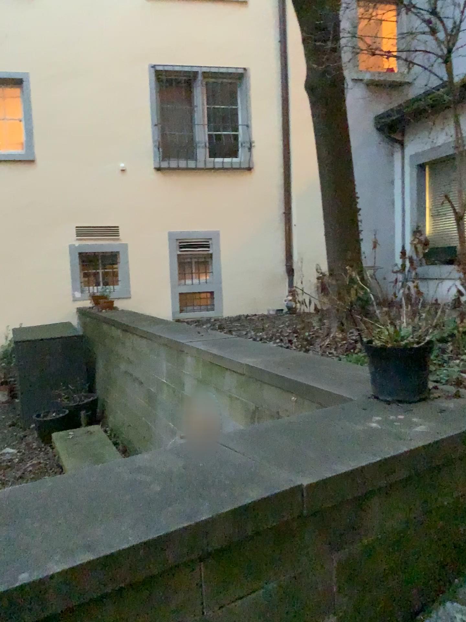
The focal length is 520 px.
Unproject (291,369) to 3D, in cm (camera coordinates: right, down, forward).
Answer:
(31, 34, 272)

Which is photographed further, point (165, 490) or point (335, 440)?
point (335, 440)

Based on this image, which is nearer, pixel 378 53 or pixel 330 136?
pixel 378 53

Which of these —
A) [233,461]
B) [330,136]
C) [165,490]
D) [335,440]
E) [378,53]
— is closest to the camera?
[165,490]

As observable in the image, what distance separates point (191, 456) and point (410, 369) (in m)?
1.01

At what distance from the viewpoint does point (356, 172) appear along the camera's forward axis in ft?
15.2

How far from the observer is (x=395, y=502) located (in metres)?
1.51

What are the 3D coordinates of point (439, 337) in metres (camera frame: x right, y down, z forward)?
(0.80, 0.13, 1.99)

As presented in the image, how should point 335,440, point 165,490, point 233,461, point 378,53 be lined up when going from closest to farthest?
point 165,490
point 233,461
point 335,440
point 378,53

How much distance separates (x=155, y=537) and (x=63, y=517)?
234 millimetres

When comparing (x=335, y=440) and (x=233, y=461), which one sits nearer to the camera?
(x=233, y=461)

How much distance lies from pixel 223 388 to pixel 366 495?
6.04 ft

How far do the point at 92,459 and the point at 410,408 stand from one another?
3.50 metres

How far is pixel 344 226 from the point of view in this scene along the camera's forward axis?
477 cm

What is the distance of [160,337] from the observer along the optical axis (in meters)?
4.27

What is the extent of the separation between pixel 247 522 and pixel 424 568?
0.74m

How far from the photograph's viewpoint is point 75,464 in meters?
4.63

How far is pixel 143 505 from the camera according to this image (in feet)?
3.87

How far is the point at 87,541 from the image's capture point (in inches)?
40.8

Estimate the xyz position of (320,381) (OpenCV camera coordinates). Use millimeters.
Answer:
(422, 369, 2459)

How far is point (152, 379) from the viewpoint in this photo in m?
4.43

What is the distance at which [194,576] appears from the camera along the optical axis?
114 cm

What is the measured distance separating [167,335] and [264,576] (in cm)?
302
